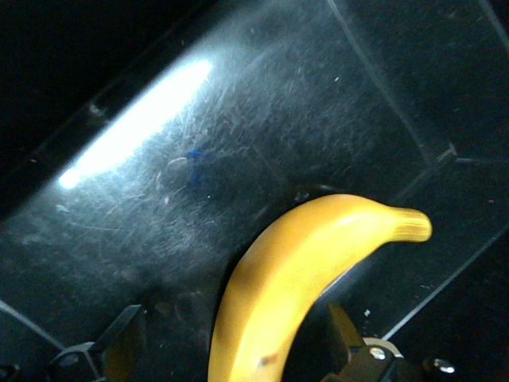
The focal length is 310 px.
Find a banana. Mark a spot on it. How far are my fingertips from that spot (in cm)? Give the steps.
Where the fingertips would meet: pixel (237, 311), depth ≈ 16.4 cm
Banana: pixel (306, 267), depth ≈ 13.9 cm
Forward = object depth − fingertip depth = 13.9 − 16.4 = -2.5 cm
Right of the fingertips ≈ 3.3 cm
Down from the fingertips ≈ -3.0 cm
Total distance = √(forward² + right² + down²) = √((-2.5)² + 3.3² + (-3.0)²) = 5.1 cm
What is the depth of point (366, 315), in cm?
19.2
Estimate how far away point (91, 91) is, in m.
0.142
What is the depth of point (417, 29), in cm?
16.7
